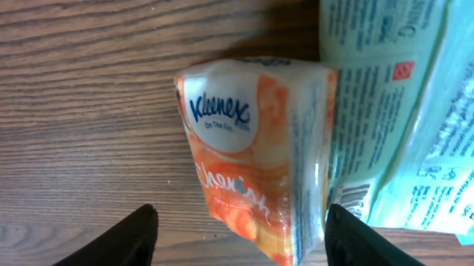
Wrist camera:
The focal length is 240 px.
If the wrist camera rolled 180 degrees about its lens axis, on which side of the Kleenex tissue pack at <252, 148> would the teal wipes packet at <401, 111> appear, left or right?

left

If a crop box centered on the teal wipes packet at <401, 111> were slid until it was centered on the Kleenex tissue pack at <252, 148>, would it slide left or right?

left

